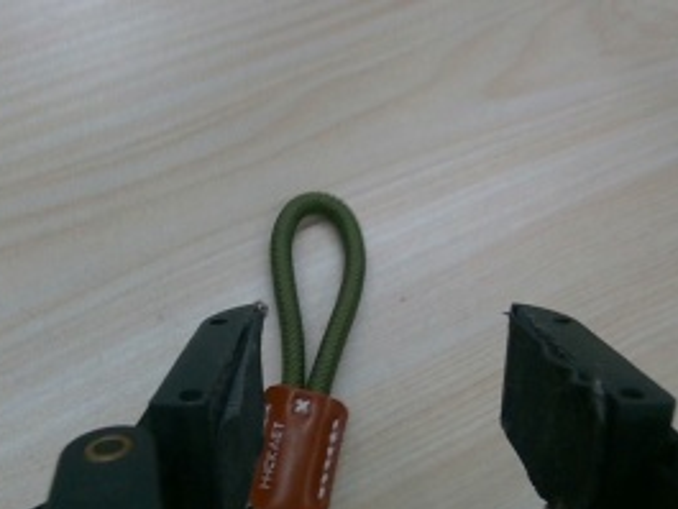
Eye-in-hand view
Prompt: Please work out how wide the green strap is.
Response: About 2.7 centimeters.

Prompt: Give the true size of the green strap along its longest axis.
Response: About 6.3 centimeters.

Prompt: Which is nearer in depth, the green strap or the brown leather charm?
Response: The brown leather charm.

